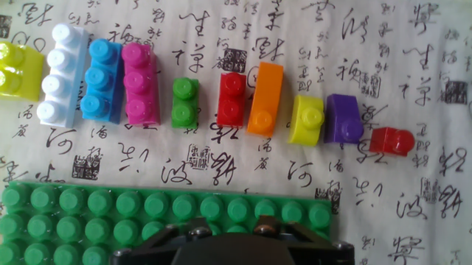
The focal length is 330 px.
[request] If I'm facing the camera, should I look to my left or right of the green brick at 123,213 to find the orange brick at 266,99?
[reply] left
[request] Of two statements, 'the pink block at 140,80 is left of the centre' and 'the pink block at 140,80 is right of the centre', which is true, the second or the first?
[reply] the first
[request] Suppose the image is a map with north at the bottom. Is the green brick at 123,213 north of the yellow brick at 307,114?
[reply] yes
[request] Looking through the camera, which side of the green block at 186,85 does the yellow brick at 307,114 sit on, left or right?
[reply] right
[request] If I push the yellow brick at 307,114 from its right side, will it move toward the centre or away from the centre of the photo?
[reply] toward the centre
[request] Is it true or false that the purple brick at 343,124 lies on the side of the green brick at 123,213 opposite the right?
[reply] false
